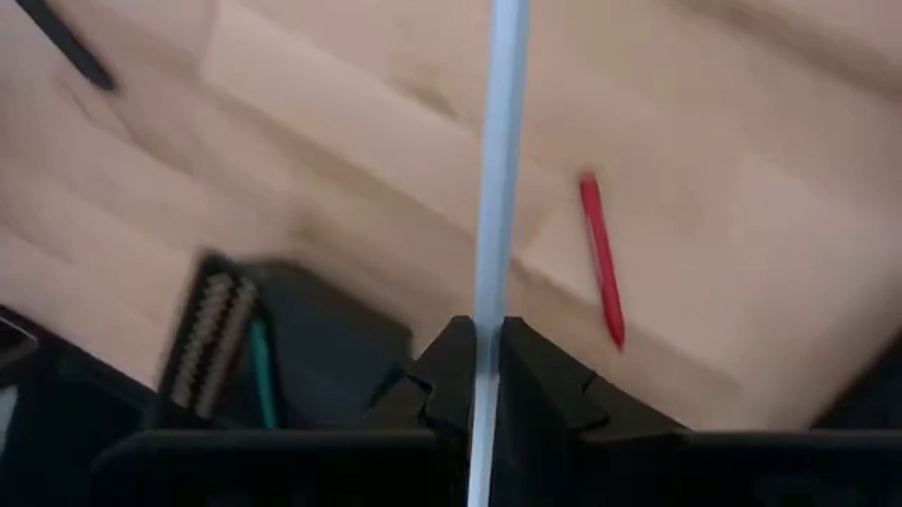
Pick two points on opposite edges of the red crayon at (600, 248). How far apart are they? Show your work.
Actual span ~ 8.8 cm
Endpoints: (586, 174), (620, 348)
Span in the image = sqrt((620 - 586)**2 + (348 - 174)**2) = 177 px
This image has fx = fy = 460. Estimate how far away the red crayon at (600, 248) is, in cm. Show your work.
Depth = focal length * actual span / span in the image = 460 * 8.8 / 177 = 22.9 cm
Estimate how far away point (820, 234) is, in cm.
19.9
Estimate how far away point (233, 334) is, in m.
0.250
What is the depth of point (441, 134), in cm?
21.8
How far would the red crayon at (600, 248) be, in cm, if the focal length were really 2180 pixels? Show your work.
Depth = focal length * actual span / span in the image = 2180 * 8.8 / 177 = 108.4 cm
